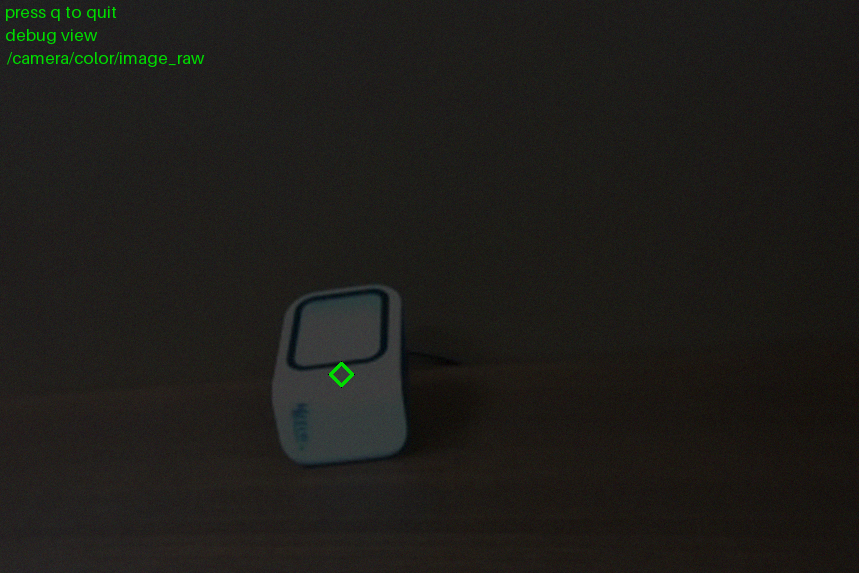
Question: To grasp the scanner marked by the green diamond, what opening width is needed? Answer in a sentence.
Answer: Measured across, the scanner marked by the green diamond comes to 0.090 metres.

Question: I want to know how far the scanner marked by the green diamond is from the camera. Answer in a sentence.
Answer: The distance from the camera to the scanner marked by the green diamond is 0.508 metres.

